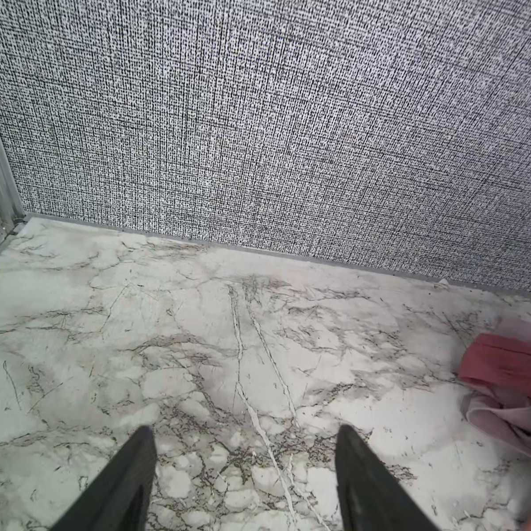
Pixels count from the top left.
Question: Where in the image can you see the pale pink cloth?
Answer: 514,419

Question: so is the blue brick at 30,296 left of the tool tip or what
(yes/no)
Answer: blue brick not found

